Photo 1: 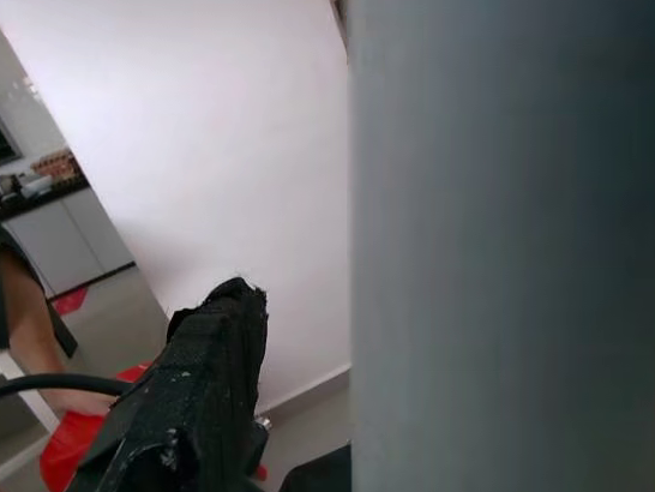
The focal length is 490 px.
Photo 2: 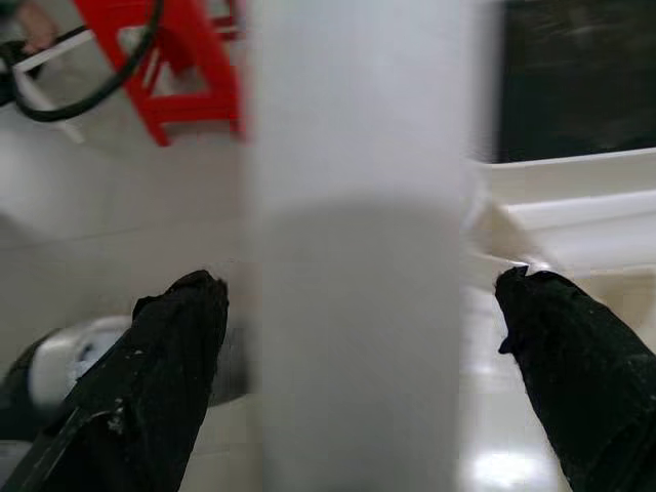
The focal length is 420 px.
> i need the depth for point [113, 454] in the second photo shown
2.4 in
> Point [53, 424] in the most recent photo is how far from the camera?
2.4 in
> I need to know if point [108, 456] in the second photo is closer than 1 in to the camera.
no
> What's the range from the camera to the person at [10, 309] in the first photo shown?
39.2 in
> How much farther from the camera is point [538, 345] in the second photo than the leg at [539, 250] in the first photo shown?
1.4 in
